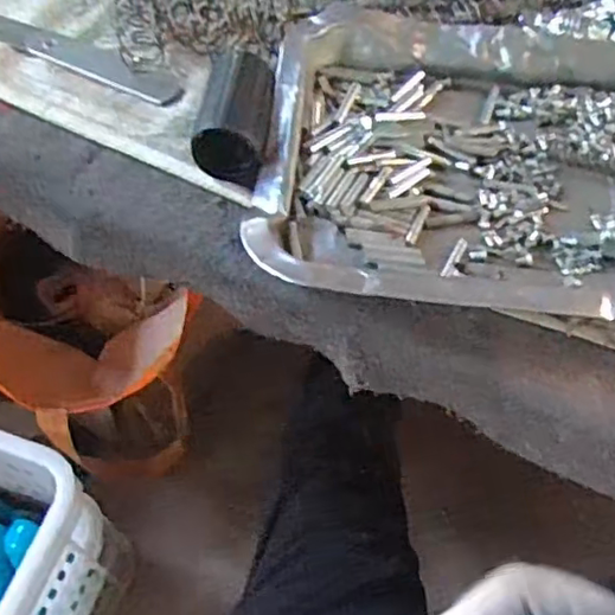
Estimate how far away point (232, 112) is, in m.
0.331
